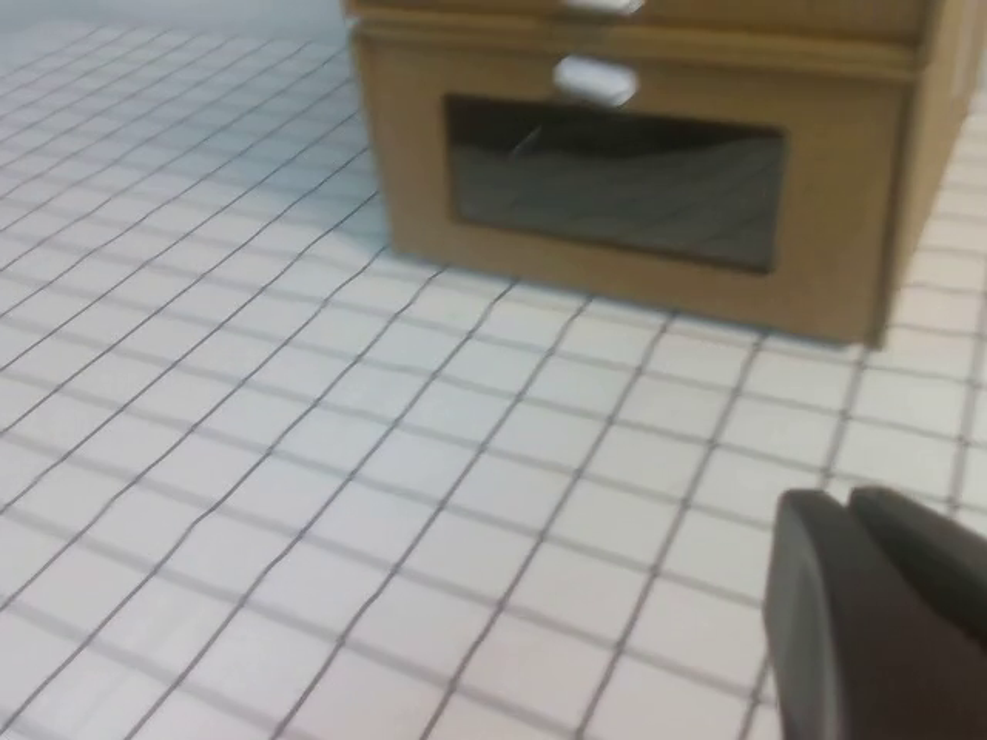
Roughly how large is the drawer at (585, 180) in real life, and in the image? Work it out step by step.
Physical span ≈ 27.8 cm
Opposite edges: (379, 158), (888, 214)
Span in pixels = sqrt((888 - 379)^2 + (214 - 158)^2) = 512 px
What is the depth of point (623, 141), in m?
0.464
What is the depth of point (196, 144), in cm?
75.8
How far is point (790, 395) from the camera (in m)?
0.451
